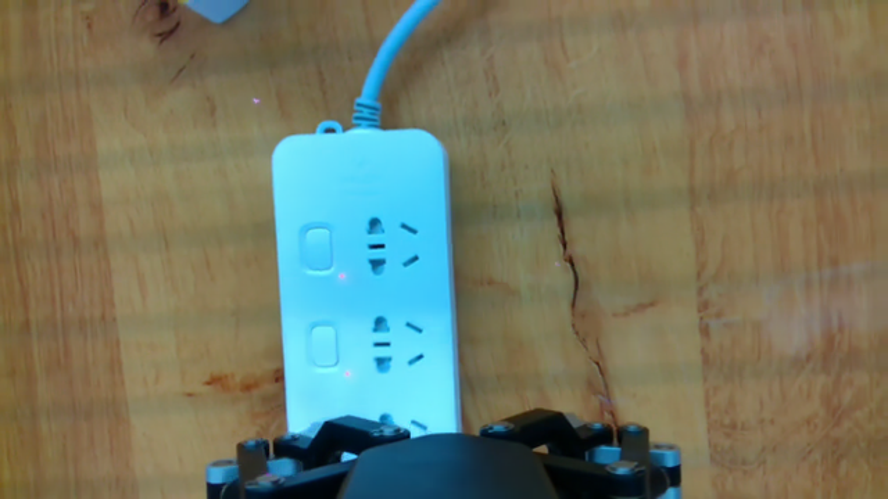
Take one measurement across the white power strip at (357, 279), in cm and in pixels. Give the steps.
True size ≈ 7.4 cm
Opposite edges: (279, 283), (451, 275)
Size in the image = sqrt((451 - 279)^2 + (283 - 275)^2) = 172 px
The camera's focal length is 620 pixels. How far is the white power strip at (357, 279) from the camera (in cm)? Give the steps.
Depth = focal length * true size / size in the image = 620 * 7.4 / 172 = 26.7 cm
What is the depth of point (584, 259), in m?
0.288
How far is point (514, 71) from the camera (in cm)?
28.6
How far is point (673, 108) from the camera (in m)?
0.281
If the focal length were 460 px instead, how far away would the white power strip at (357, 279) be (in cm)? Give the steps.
Depth = focal length * true size / size in the image = 460 * 7.4 / 172 = 19.8 cm
